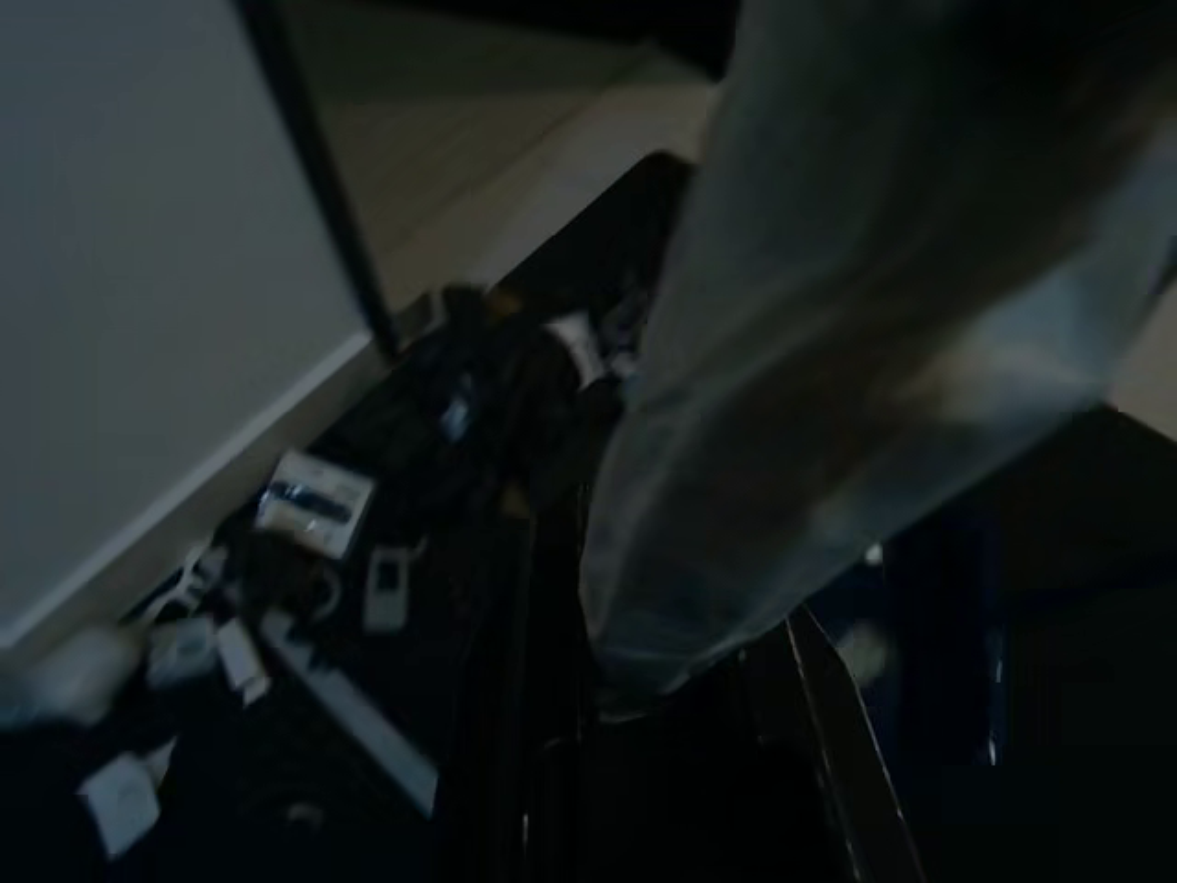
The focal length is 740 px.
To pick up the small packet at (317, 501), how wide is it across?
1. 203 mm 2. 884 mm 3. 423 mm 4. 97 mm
4. 97 mm

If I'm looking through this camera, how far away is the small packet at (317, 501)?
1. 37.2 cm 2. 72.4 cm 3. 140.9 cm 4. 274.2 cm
2. 72.4 cm

